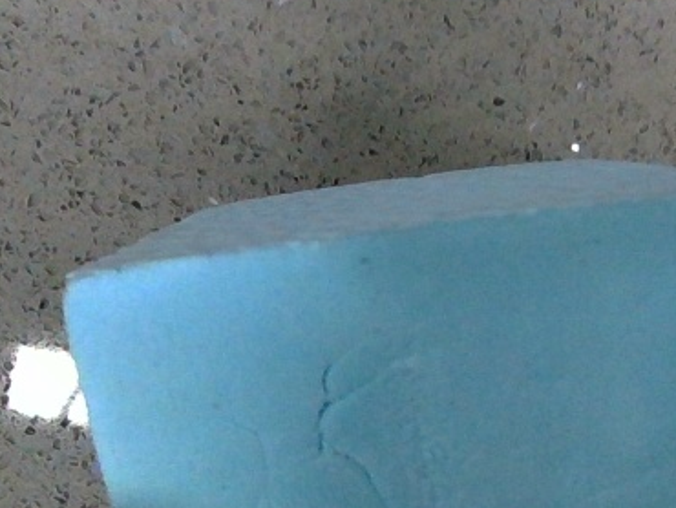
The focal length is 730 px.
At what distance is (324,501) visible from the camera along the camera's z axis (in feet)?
0.202

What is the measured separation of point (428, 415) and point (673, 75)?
0.624 ft

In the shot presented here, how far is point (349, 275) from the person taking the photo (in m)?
0.060

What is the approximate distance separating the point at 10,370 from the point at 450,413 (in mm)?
161

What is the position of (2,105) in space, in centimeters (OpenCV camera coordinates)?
(-8.3, -3.7, 18.6)

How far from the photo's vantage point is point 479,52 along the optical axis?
0.205 m

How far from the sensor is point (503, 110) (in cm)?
20.6

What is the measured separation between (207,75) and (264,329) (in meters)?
0.146

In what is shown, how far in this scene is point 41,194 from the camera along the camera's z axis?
18.8cm

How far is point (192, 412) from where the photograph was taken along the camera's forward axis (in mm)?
62

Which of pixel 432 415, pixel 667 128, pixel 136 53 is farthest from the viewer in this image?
pixel 667 128

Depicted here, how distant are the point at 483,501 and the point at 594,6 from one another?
18.5cm

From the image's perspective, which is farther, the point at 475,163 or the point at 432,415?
the point at 475,163

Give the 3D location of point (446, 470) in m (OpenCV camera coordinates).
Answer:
(0.009, 0.018, 0.060)

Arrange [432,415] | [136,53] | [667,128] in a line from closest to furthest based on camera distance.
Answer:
[432,415] < [136,53] < [667,128]

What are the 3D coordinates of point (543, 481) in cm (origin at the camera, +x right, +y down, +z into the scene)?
(1.7, 1.9, 6.0)

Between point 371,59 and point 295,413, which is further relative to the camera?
point 371,59

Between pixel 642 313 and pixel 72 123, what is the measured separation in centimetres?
16.4

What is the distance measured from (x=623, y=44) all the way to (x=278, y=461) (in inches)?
7.47

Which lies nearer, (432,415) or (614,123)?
(432,415)

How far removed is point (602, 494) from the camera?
6.0 cm

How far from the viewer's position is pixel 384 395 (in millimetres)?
60

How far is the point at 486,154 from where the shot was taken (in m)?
0.206
